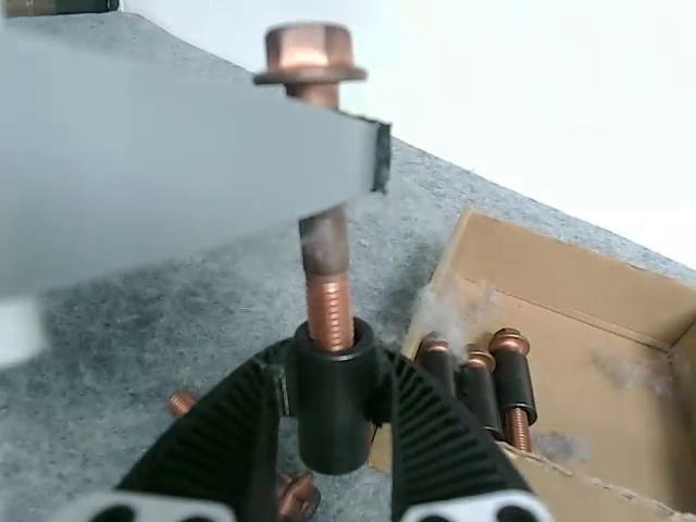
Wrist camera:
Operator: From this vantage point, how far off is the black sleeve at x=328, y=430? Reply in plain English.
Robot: The camera sees the black sleeve at x=328, y=430 at a depth of 0.112 metres.
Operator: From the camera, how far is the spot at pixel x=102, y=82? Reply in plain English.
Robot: From where the picture was taken, the spot at pixel x=102, y=82 is about 0.043 metres away.
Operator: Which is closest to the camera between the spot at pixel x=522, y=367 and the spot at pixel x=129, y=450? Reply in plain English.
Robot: Of the spot at pixel x=522, y=367 and the spot at pixel x=129, y=450, the shallower in depth is the spot at pixel x=129, y=450.
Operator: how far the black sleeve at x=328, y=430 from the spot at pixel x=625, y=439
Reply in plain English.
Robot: A string stretched from the black sleeve at x=328, y=430 to the spot at pixel x=625, y=439 would measure 0.199 metres.
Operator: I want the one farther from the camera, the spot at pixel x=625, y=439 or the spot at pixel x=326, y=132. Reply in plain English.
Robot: Of the pair the spot at pixel x=625, y=439 and the spot at pixel x=326, y=132, the one farther out is the spot at pixel x=625, y=439.
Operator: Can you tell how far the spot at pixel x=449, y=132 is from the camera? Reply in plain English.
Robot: Along the camera's viewing axis, the spot at pixel x=449, y=132 is 0.471 metres out.
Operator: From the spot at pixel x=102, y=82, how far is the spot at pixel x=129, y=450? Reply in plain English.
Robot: Measured point to point, the spot at pixel x=102, y=82 and the spot at pixel x=129, y=450 are 0.187 metres apart.
